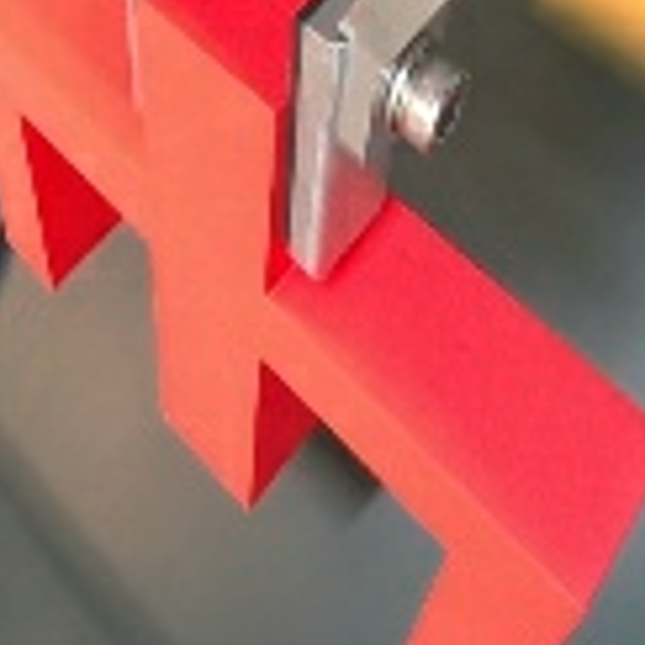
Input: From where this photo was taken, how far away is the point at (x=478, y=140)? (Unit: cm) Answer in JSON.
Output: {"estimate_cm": 41}
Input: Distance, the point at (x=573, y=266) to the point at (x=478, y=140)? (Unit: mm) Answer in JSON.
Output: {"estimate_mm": 64}
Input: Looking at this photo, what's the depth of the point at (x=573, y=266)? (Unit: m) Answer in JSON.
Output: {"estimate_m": 0.40}
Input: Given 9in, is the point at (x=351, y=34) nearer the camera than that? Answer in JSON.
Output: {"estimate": true}
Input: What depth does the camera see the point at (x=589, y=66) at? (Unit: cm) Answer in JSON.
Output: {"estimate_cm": 40}
